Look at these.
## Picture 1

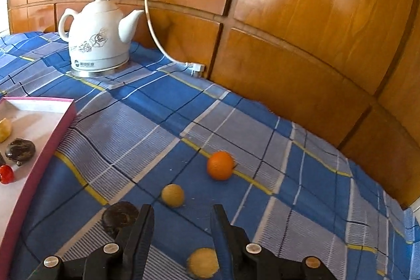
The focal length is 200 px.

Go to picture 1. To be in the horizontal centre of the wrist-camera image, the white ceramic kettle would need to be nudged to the right.
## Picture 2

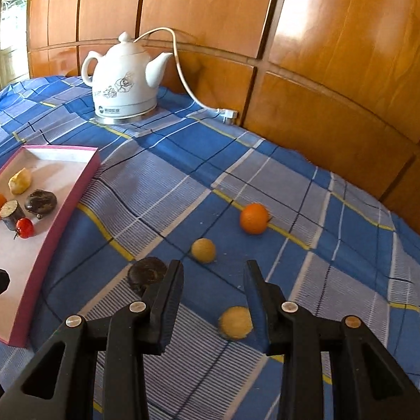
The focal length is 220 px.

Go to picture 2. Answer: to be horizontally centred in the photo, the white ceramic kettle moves right.
